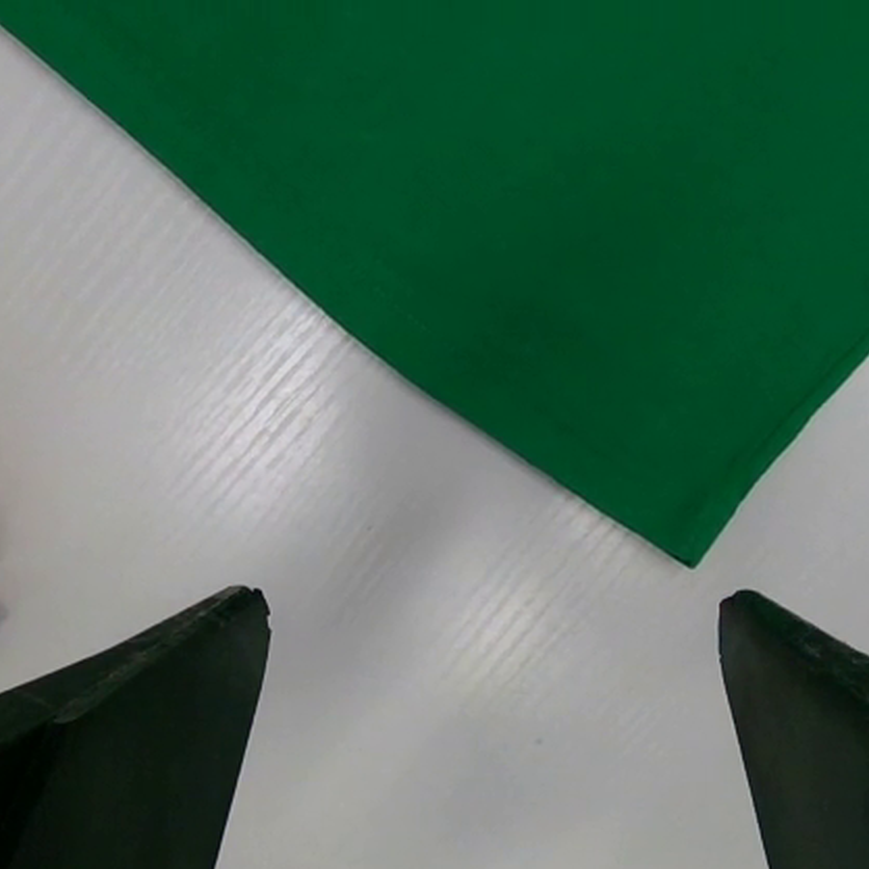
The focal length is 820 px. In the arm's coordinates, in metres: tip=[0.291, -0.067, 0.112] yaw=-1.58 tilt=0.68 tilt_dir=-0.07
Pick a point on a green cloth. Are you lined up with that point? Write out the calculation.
Green cloth: at (624, 227)
Going straight down, the gripper lands at: (488, 492)
Error right in the image ≈ 0.040 m
Error up in the image ≈ 0.077 m
Image right, in the arm's axes = (cos(yaw), sin(yaw)) = (cos(-1.58), sin(-1.58)) = (-0.009, -1.000)
Image up, in the arm's axes = (-sin(yaw), cos(yaw)) = (1.000, -0.009)
Move = error right × image right + error up × image up = 0.040 × (-0.009, -1.000) + 0.077 × (1.000, -0.009) = (0.077, -0.041) m
Target = tip + move = (0.291, -0.067) + (0.077, -0.041) = (0.368, -0.108) m
Distance to move = √(0.077² + (-0.041)²) = 0.087 m
Lined up (within 0.02 m)? 0.087 ≥ 0.02, so no
